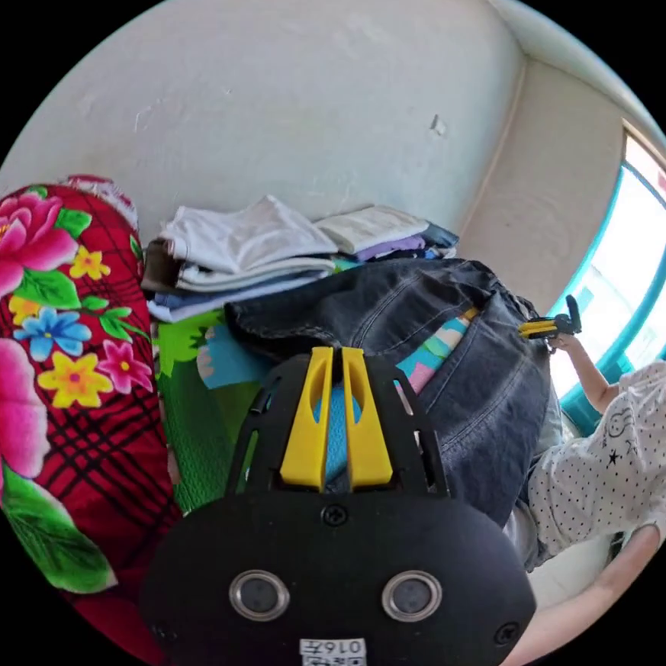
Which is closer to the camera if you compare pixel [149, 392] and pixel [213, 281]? Pixel [149, 392]
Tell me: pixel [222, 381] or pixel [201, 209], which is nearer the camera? Pixel [222, 381]
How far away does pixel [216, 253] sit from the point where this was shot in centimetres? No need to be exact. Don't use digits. Thirty-six centimetres
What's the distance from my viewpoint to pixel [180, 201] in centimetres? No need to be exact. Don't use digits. Fifty-three centimetres
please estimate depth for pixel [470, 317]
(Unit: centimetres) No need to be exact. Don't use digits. Sixty-one centimetres
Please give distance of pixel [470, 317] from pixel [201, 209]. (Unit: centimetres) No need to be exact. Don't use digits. Ninety-seven centimetres
